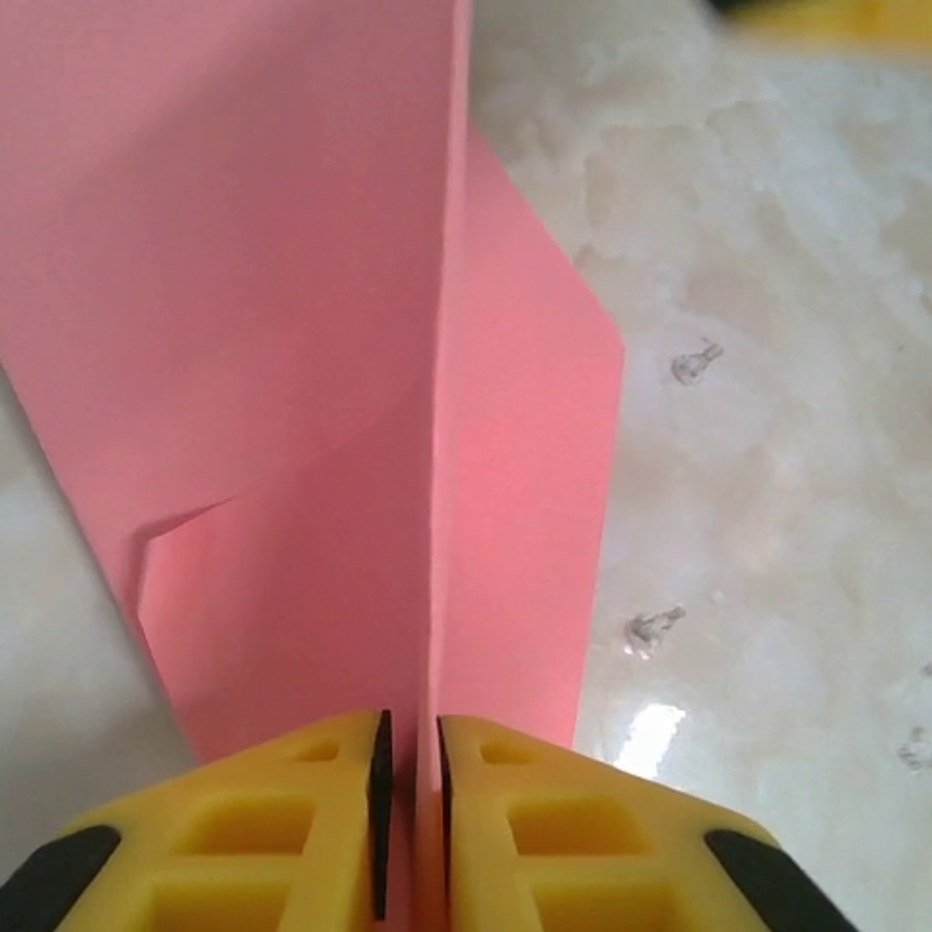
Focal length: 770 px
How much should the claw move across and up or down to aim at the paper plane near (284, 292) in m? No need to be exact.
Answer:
Shift it 0.02 m left and 0.04 m up.
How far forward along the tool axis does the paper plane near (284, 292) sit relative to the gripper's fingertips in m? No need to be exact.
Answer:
Approx. 0.05 m.
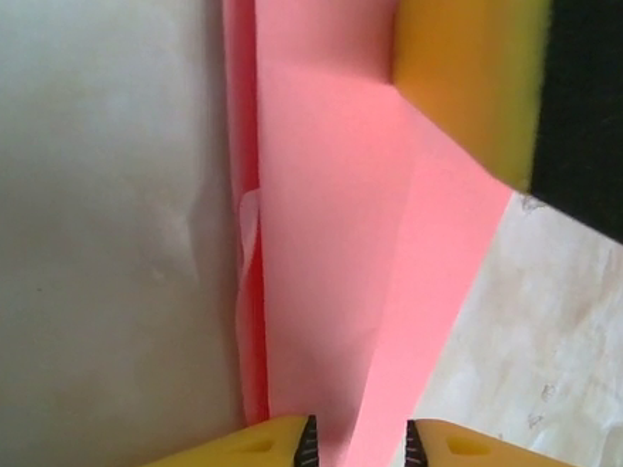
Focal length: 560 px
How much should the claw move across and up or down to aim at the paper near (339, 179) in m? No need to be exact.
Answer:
Shift it 0.00 m left and 0.04 m up.
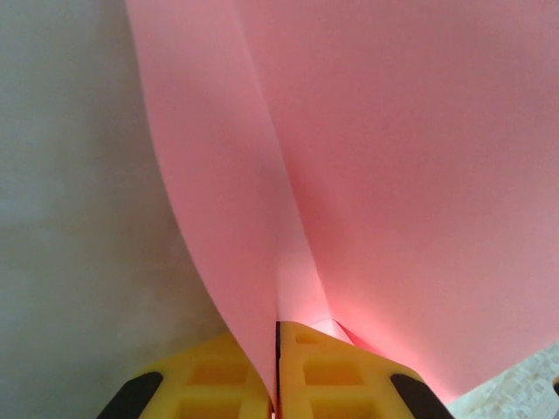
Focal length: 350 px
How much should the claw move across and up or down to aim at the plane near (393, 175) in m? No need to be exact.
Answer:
Shift it 0.03 m right and 0.04 m up.
